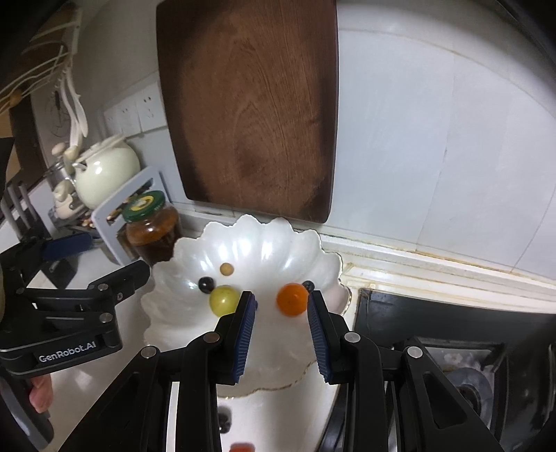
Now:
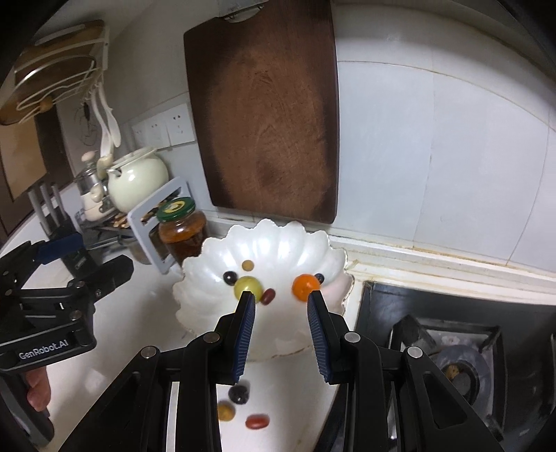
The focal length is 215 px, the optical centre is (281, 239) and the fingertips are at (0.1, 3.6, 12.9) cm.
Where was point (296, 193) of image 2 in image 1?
[282, 185]
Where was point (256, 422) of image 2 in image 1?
[241, 450]
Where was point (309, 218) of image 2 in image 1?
[297, 215]
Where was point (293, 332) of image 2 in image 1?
[279, 357]
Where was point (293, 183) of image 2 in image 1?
[279, 174]
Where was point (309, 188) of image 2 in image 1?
[299, 180]
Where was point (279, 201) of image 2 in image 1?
[262, 195]
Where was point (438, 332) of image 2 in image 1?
[440, 350]
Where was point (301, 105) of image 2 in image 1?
[290, 78]
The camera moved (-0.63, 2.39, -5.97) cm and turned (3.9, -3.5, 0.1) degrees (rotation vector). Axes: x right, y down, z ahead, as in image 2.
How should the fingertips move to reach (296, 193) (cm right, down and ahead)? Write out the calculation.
Same point in image 1: (282, 185)
Lens distortion: small
Without the rotation = (282, 185) rotated by (-3.9, 3.5, -0.1) degrees = (295, 200)
Disparity in y = 200 − 193 = 7 px, too small to triangulate
Depth by eye ≈ 35.2 cm
Right of the camera ≈ 2.5 cm
Down from the camera ≈ -7.7 cm
Offset = (right, down, depth) − fingertips = (2.5, -7.7, 35.2) − (0.1, 3.6, 12.9) = (2.4, -11.3, 22.3) cm
Is that point where the fingertips would close? no
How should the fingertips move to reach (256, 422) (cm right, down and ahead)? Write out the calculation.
Same point in image 1: (241, 450)
Lens distortion: too large to triangulate
Depth by eye ≈ 19.1 cm
Right of the camera ≈ -3.0 cm
Down from the camera ≈ 22.6 cm
Offset = (right, down, depth) − fingertips = (-3.0, 22.6, 19.1) − (0.1, 3.6, 12.9) = (-3.1, 19.0, 6.2) cm
Is that point where the fingertips would close? no
